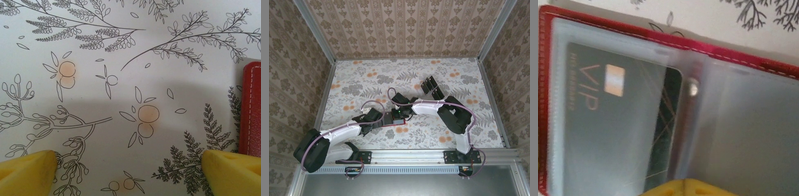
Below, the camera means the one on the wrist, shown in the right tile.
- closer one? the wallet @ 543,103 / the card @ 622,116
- the card
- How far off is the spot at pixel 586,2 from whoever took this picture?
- ~10.9cm
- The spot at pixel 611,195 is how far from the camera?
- ~12.1cm
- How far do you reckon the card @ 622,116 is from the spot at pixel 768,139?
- ~6.0cm
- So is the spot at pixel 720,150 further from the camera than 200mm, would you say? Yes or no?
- no
